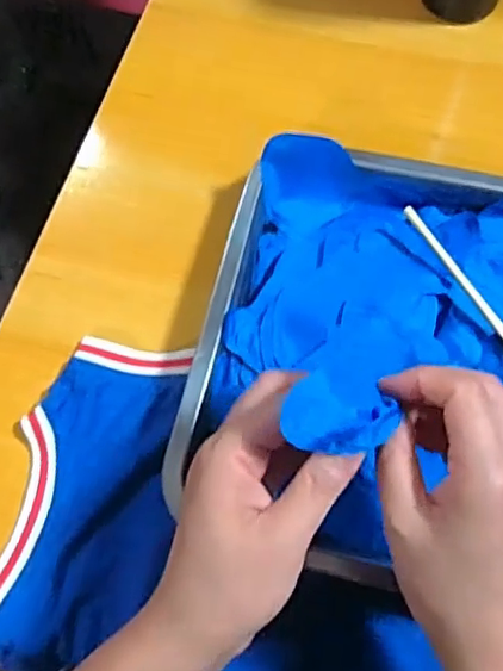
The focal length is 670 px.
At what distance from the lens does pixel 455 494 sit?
0.28 m

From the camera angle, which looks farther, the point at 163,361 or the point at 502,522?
the point at 163,361

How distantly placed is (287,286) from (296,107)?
0.605 feet

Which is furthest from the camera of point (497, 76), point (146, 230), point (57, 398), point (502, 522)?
point (497, 76)

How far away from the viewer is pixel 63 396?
0.44 meters

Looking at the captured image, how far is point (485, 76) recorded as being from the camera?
539mm

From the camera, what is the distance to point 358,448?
0.957 feet

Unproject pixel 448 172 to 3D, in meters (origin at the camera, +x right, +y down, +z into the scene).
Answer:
(0.137, -0.113, 0.450)

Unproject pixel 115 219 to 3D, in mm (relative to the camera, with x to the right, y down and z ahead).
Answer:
(-97, -85, 487)

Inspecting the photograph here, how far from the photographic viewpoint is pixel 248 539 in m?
0.28

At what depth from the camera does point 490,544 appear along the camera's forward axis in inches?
10.46

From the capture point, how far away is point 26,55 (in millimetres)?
1135

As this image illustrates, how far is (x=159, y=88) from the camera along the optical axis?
52.7 cm

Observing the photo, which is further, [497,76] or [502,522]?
[497,76]

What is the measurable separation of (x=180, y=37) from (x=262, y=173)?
180mm

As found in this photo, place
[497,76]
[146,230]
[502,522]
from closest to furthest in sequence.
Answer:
1. [502,522]
2. [146,230]
3. [497,76]

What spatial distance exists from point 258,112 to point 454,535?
369 millimetres

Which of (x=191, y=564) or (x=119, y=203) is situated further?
(x=119, y=203)

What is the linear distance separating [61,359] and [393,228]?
0.23 metres

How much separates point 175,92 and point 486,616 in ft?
1.40

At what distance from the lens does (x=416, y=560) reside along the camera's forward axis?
28.2 cm

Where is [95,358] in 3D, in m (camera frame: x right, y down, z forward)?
(-0.100, 0.013, 0.449)

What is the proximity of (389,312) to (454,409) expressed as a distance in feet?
0.44
